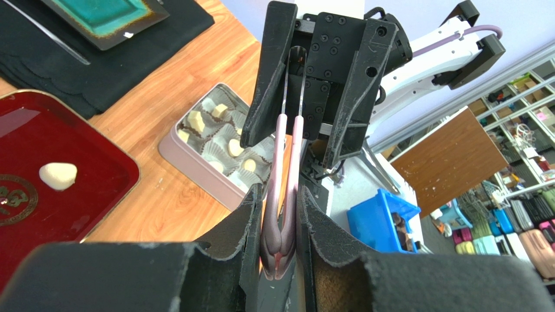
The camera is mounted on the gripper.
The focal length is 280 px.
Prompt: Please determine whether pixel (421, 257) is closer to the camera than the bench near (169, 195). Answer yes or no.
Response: yes

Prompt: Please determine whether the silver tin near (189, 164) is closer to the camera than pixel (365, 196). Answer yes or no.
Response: yes

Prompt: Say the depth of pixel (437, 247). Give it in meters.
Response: 3.262 meters, roughly.

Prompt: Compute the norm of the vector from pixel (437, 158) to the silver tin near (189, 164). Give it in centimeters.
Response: Just about 253.8 centimeters.

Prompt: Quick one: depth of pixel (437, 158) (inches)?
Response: Around 97.0 inches.

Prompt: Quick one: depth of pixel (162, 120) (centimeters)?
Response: About 46.3 centimeters.

